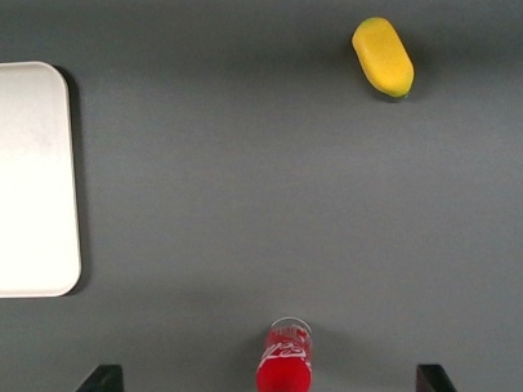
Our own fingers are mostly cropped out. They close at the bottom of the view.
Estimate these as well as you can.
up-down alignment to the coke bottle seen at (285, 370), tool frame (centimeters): down by 14
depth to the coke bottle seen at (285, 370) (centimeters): 45
